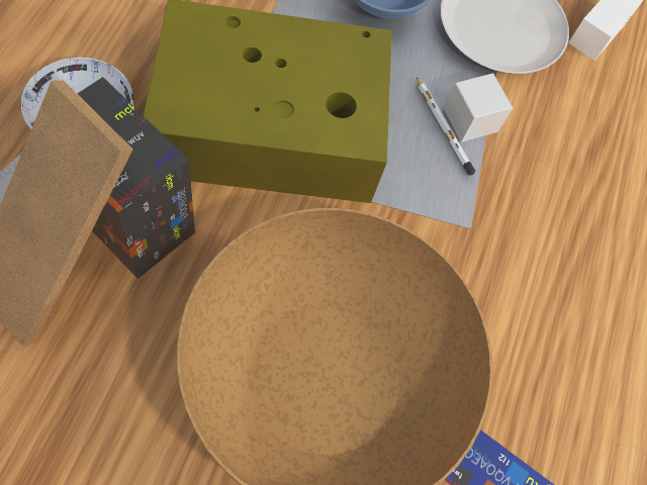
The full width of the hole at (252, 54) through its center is 0.7 inches.
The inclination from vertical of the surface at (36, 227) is 37 deg.
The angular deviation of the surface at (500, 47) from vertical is 90 deg.
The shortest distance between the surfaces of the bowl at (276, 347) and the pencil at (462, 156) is 5.9 inches.
